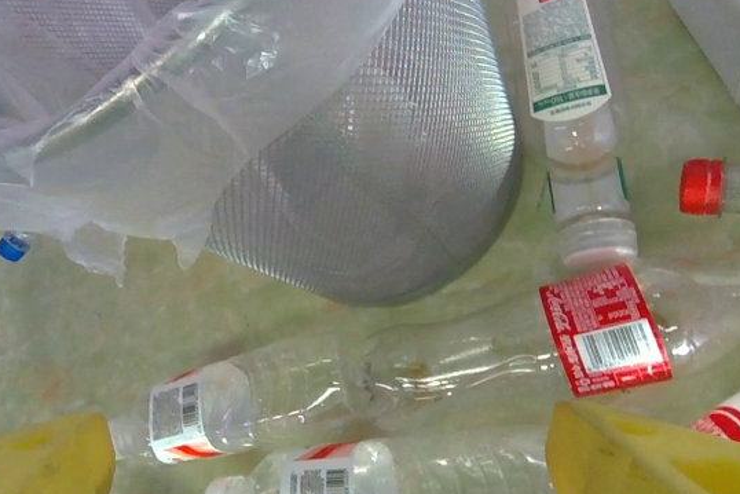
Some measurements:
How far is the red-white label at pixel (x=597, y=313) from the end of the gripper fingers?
217 mm
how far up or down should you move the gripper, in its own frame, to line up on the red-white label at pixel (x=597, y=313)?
down: 78 mm
